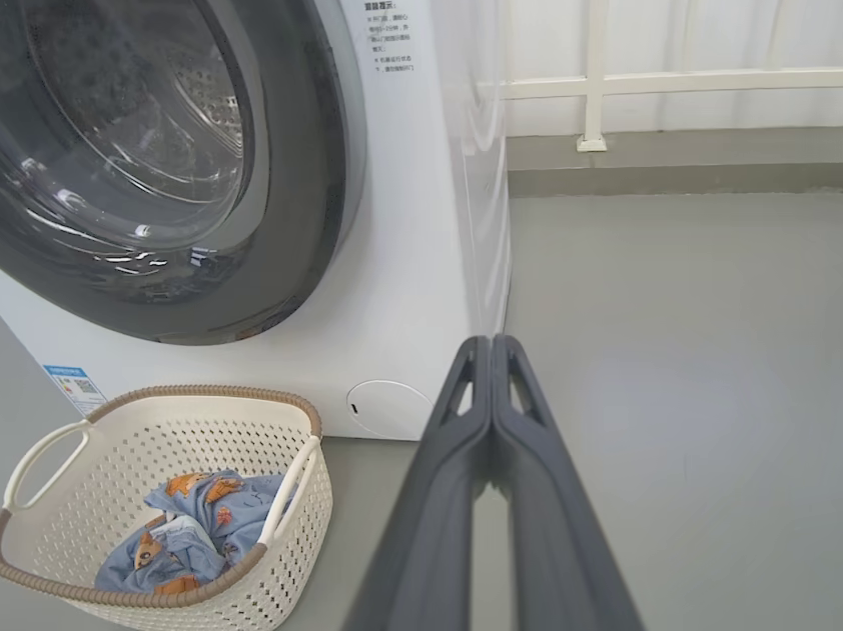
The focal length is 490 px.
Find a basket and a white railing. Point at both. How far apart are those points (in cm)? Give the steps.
Basket: at (169, 432), depth ≈ 56.4 cm
White railing: at (597, 84), depth ≈ 108.3 cm
Gap in the image plane ≈ 86.3 cm
Depth gap = 108.3 - 56.4 = 51.9 cm
Total distance = √(gap in the image plane² + depth gap²) = √(86.3² + 51.9²) = 100.7 cm
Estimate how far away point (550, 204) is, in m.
1.107
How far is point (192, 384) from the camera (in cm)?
57.4
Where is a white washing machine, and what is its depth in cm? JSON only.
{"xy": [169, 94], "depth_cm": 42.7}
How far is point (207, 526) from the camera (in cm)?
44.6
